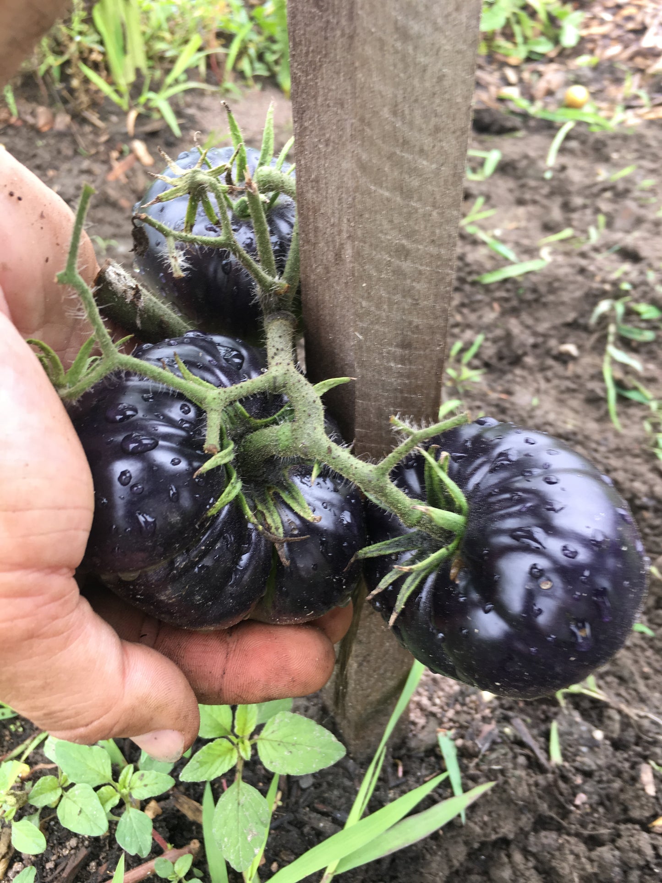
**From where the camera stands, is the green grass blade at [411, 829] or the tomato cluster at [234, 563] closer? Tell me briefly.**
The tomato cluster, it seems.

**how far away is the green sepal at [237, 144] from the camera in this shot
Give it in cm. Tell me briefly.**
25cm or so.

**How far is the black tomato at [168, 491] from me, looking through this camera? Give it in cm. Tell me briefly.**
The black tomato at [168, 491] sits about 23cm away.

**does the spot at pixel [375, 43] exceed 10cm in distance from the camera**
yes

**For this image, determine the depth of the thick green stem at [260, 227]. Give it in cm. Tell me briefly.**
25cm, roughly.

